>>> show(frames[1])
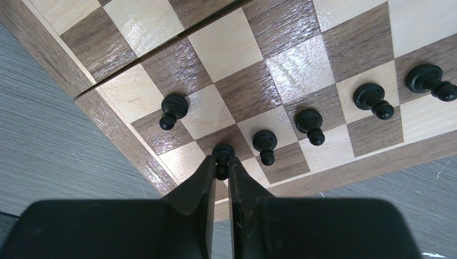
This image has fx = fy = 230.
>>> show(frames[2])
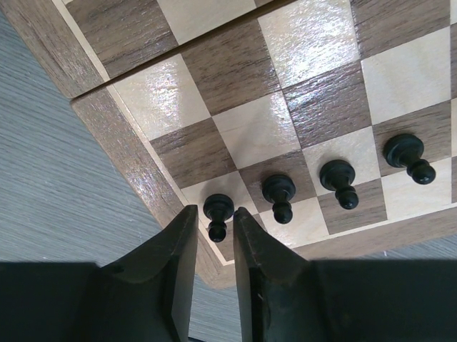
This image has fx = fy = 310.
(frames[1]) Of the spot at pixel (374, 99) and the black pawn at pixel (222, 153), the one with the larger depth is the black pawn at pixel (222, 153).
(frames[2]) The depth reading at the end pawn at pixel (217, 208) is 0.150 m.
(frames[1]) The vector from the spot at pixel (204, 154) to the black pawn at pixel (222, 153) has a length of 0.018 m.
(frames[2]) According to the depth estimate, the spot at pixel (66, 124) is 0.164 m from the camera.
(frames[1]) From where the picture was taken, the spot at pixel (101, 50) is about 0.124 m away.
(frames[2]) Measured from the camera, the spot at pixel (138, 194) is 0.156 m away.
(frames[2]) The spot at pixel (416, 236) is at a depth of 0.170 m.
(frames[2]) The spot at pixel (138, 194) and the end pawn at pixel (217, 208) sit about 0.041 m from each other.
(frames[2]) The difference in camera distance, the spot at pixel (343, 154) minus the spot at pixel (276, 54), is 0.025 m.
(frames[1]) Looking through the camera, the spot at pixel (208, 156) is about 0.142 m away.
